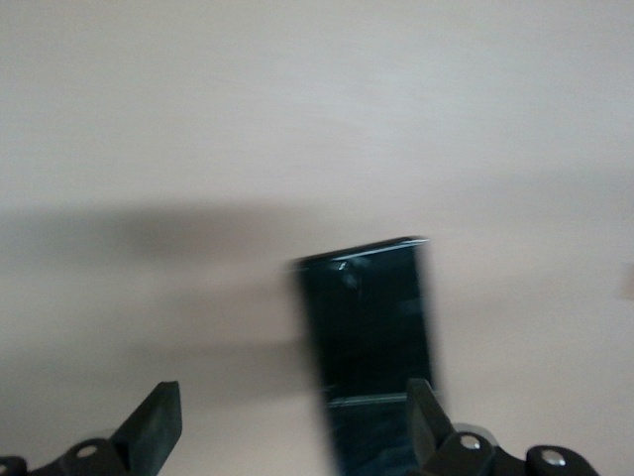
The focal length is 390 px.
distance from point (199,327) to point (130,137)? Use centimeters. Answer in JSON.
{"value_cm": 10.3}
distance from point (128,249) to point (266,182)? Use centimeters. Answer in JSON.
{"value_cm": 7.8}
distance from point (254,20) to point (345,39)? Use centimeters. Answer in JSON.
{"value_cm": 4.5}
what is distance of point (254,20) to the camera
Use centimeters. Answer in JSON.
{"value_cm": 18.1}
Work out how far point (442,39) is from the camera's viewpoint. Use centimeters. Answer in JSON.
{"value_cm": 19.3}
How far off is point (345,39) from whoever took this picture? Use centimeters. Answer in JSON.
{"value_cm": 18.8}
